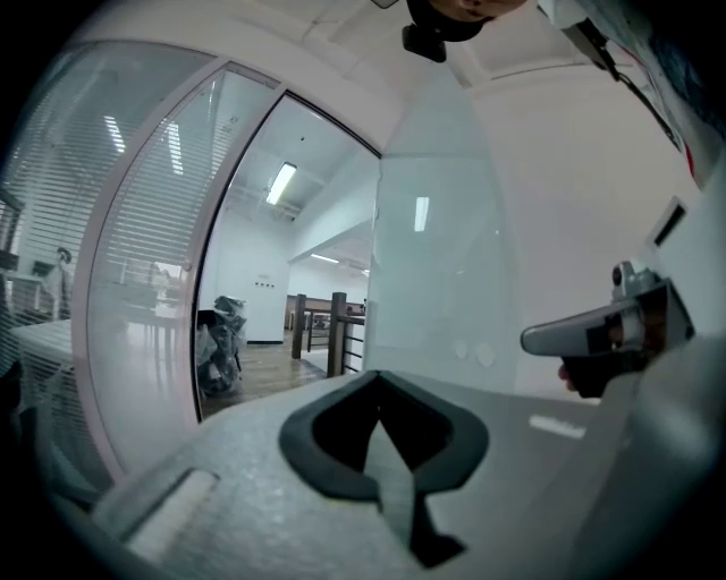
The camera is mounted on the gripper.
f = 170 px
Give me the range from the camera to the surface at column 380, row 134. I need it in meters. Just the number. Answer: 1.06
Tell me the distance from the viewpoint to the surface at column 360, row 222. I need it in meters. Just the number. Answer: 1.98
distance camera the surface at column 281, row 335
I need it in meters. Just the number. Answer: 3.72
